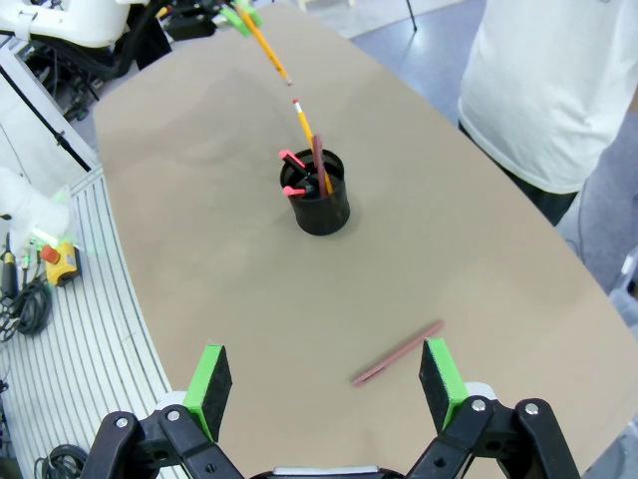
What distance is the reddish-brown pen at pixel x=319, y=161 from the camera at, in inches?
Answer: 16.9 in
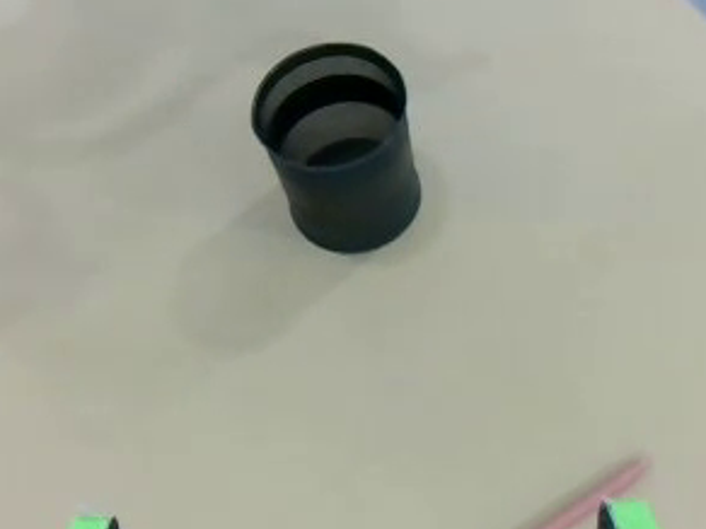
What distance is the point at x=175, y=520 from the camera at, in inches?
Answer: 18.4 in
